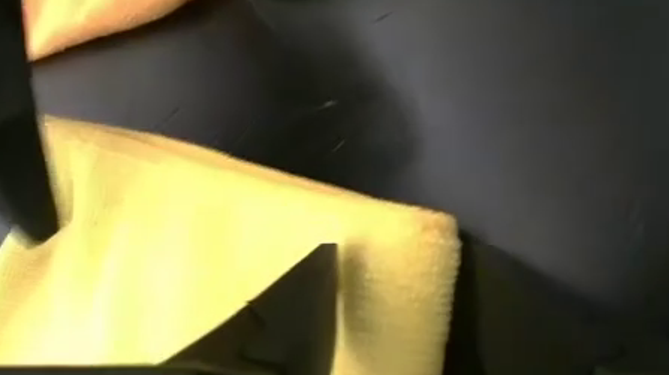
the point at (478, 144) depth estimate (mm):
108
viewer distance to the point at (490, 333) (mm):
89
real distance the point at (493, 314) to the point at (196, 48) (mm):
137
dist the point at (352, 323) to the point at (17, 27) (mm):
124
nearer item, the point at (17, 27) vs the point at (352, 323):
point at (352, 323)
viewer distance to the point at (542, 165) (mm):
99
spatial distance the point at (490, 333) to the point at (478, 144) (mm):
42
closer to camera (the point at (196, 48) vs the point at (493, 314)):
point at (493, 314)
